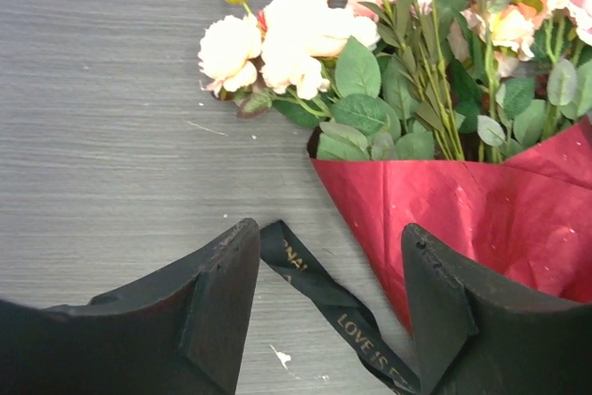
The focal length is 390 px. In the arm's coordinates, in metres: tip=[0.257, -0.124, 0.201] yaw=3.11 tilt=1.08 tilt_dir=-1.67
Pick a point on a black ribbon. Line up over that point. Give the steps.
Black ribbon: pixel (286, 256)
Spot straight below the gripper: (305, 247)
Error right in the image ~ -0.016 m
Error up in the image ~ -0.008 m
Image right, in the arm's axes = (cos(yaw), sin(yaw)) = (cos(3.11), sin(3.11)) = (-1.000, 0.032)
Image up, in the arm's axes = (-sin(yaw), cos(yaw)) = (-0.032, -1.000)
Move = error right * image right + error up * image up = -0.016 * (-1.000, 0.032) + (-0.008) * (-0.032, -1.000) = (0.016, 0.007) m
Target = tip + move = (0.257, -0.124) + (0.016, 0.007) = (0.273, -0.117) m
Length of the move = sqrt(0.016**2 + 0.007**2) = 0.017 m
Lined up to begin with (within 0.02 m)? 0.017 < 0.02, so yes
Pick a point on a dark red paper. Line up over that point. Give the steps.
Dark red paper: pixel (530, 214)
Spot straight below the gripper: (305, 247)
Error right in the image ~ 0.175 m
Error up in the image ~ 0.024 m
Image right, in the arm's axes = (cos(yaw), sin(yaw)) = (cos(3.11), sin(3.11)) = (-1.000, 0.032)
Image up, in the arm's axes = (-sin(yaw), cos(yaw)) = (-0.032, -1.000)
Move = error right * image right + error up * image up = 0.175 * (-1.000, 0.032) + 0.024 * (-0.032, -1.000) = (-0.176, -0.018) m
Target = tip + move = (0.257, -0.124) + (-0.176, -0.018) = (0.081, -0.142) m
Length of the move = sqrt((-0.176)**2 + (-0.018)**2) = 0.177 m
Lined up to begin with (within 0.02 m)? 0.177 >= 0.02, so no
